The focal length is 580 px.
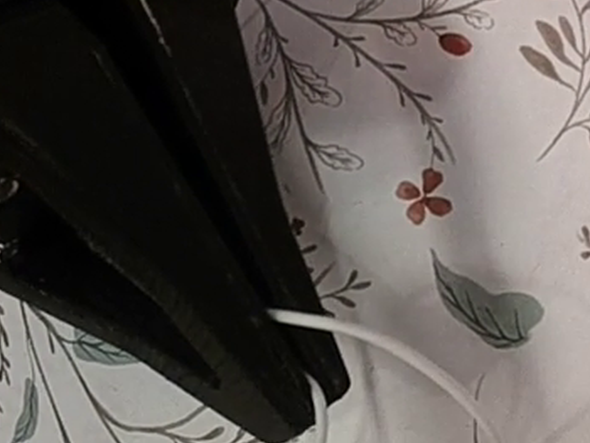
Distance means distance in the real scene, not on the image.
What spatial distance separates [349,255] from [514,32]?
0.220ft

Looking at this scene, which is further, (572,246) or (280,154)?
(280,154)

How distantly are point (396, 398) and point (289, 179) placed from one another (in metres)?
0.059

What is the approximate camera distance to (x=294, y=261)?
0.090m

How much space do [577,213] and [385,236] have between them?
4.4 cm

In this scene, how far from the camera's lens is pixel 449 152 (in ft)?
0.421

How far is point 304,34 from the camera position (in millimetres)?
148

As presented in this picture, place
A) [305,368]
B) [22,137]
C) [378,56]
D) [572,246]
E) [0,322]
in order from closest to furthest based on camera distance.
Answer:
[22,137]
[305,368]
[572,246]
[378,56]
[0,322]

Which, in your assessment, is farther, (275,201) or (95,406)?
(95,406)

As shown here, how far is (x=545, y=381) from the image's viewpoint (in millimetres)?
112

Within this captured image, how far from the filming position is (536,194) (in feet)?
0.391

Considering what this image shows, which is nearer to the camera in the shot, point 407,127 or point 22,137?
point 22,137

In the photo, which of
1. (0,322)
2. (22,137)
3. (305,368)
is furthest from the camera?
(0,322)

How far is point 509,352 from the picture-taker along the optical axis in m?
0.116

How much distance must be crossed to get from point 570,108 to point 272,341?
86 millimetres

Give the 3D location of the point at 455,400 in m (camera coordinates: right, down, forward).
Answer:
(0.036, 0.039, 0.118)

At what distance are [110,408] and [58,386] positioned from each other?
22 mm

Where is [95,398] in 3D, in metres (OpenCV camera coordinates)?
(-0.058, 0.052, 0.156)

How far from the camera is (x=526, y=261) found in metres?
0.118

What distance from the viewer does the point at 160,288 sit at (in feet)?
0.261

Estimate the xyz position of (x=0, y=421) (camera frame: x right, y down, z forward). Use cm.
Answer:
(-10.1, 6.8, 17.1)

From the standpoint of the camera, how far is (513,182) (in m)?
0.122

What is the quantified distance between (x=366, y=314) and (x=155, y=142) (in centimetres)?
7.0
